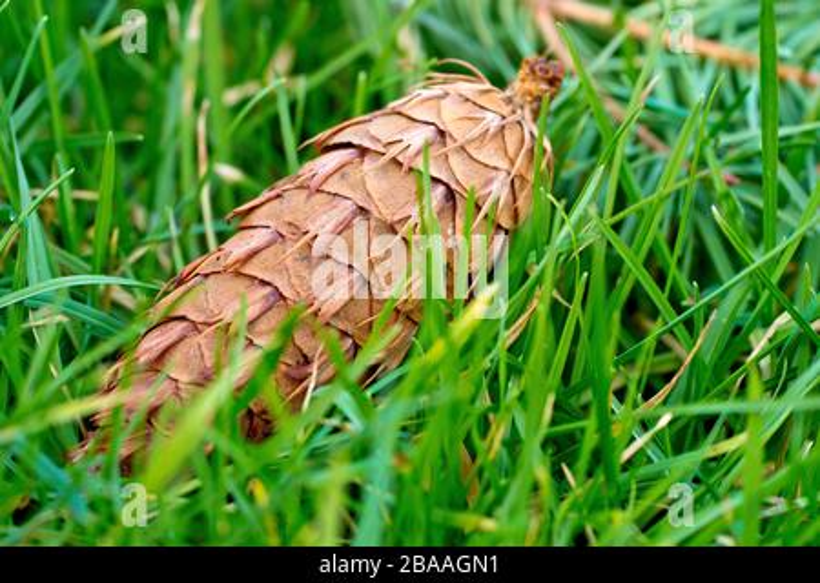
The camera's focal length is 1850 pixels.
Where along the depth axis is the fallen pine cone at 312,232, counting from the camera, in inches? 8.7 inches
If I'm looking through this camera, how far away is the point at 609,460, in inches? 8.1 inches
Depth comparison between the point at 157,101 and the point at 361,179: which is farther? the point at 157,101
Let me know the depth of the point at 361,250. Report lengths in inches. 8.6 inches
How far is the fallen pine cone at 312,232 from the point at 609,460, in inches? 1.8 inches
How far would I have to move to get from the point at 157,101 to the point at 361,179 in a straight line, in inches? 3.0 inches
